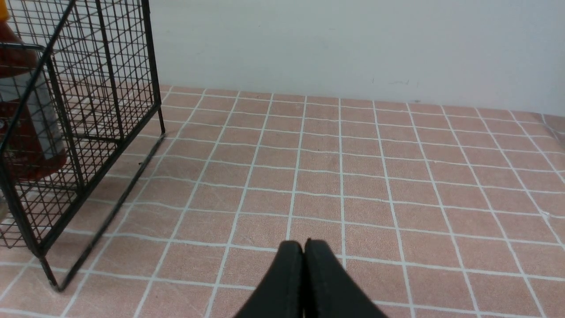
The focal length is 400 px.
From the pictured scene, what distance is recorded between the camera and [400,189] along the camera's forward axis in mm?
421

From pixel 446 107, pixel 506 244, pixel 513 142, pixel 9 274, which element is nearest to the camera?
pixel 9 274

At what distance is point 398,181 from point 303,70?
23.6 centimetres

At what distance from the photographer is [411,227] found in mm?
375

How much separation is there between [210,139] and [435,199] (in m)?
0.268

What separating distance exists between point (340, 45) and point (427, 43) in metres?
0.118

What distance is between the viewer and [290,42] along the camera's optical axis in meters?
0.557

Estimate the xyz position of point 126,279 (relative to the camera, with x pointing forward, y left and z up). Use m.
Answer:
(0.316, 0.130, -0.089)

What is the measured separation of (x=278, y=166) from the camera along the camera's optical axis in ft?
1.474

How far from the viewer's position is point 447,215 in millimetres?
390

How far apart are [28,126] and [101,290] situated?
13.9 centimetres

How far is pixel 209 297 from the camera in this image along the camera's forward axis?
1.005 feet

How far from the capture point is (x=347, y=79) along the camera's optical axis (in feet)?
1.914

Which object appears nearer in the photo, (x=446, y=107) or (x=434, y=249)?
(x=434, y=249)

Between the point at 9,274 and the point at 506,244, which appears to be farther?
the point at 506,244

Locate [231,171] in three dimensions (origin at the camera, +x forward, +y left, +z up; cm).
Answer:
(43.7, 6.5, -0.6)

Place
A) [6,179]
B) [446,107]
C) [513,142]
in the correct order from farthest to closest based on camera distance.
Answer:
[446,107] → [513,142] → [6,179]

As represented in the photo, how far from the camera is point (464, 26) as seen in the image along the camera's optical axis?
525 millimetres

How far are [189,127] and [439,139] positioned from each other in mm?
318

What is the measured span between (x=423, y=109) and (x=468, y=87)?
0.070 meters

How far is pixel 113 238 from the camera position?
13.81 inches

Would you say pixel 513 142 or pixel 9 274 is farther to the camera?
pixel 513 142

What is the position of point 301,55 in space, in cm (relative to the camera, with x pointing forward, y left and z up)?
(56.8, -1.5, 15.7)
